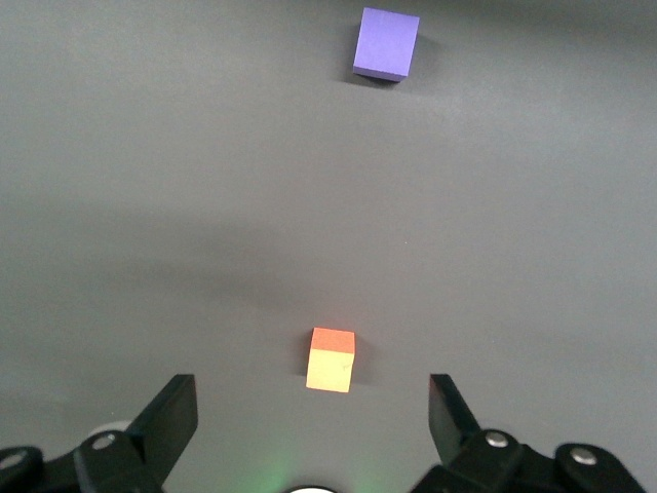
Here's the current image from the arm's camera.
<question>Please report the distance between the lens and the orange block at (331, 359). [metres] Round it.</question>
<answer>Somewhere near 0.54 metres.</answer>
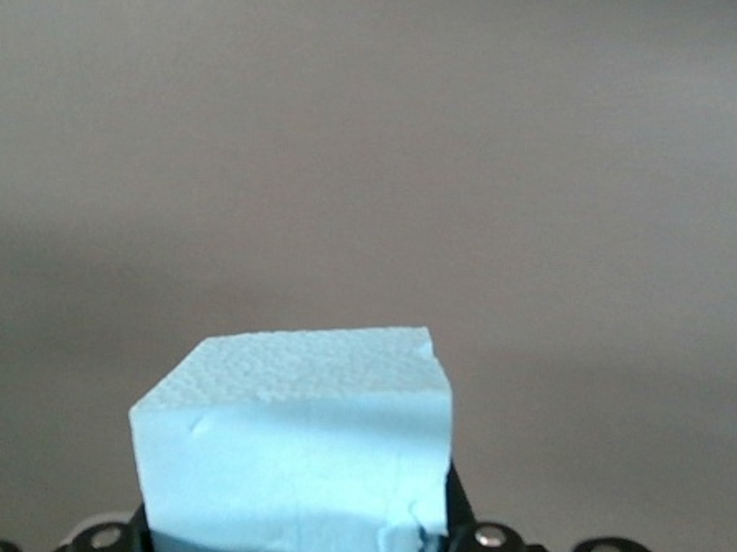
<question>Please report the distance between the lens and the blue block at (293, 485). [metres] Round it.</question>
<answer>Somewhere near 0.11 metres.</answer>
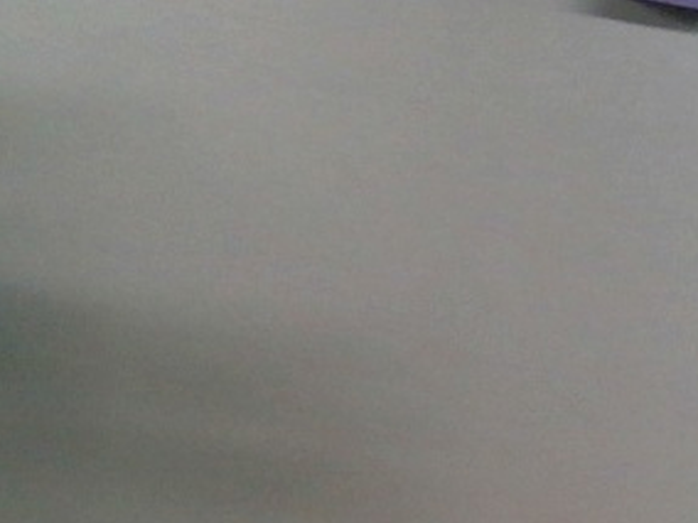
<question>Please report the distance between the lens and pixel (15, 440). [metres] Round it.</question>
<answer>Somewhere near 0.60 metres.</answer>
